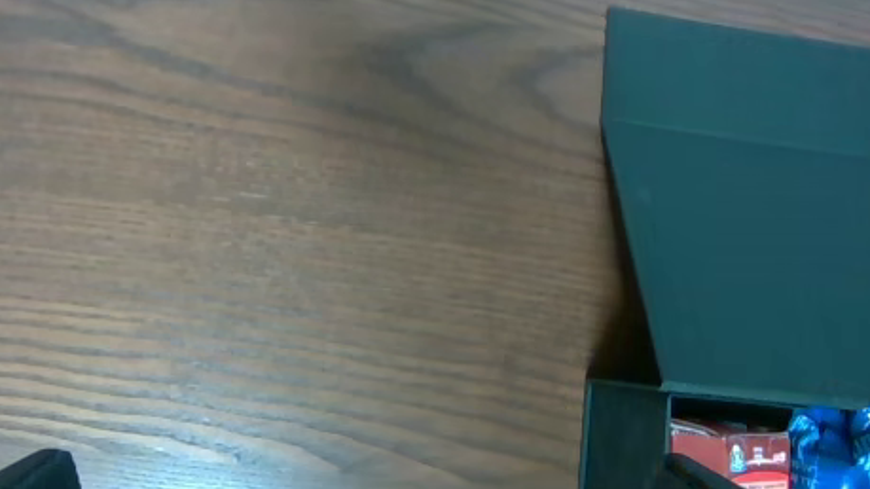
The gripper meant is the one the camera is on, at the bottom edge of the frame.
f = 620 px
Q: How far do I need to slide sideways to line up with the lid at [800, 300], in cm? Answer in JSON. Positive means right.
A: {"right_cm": 24.5}
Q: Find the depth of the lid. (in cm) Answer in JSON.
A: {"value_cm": 33.7}
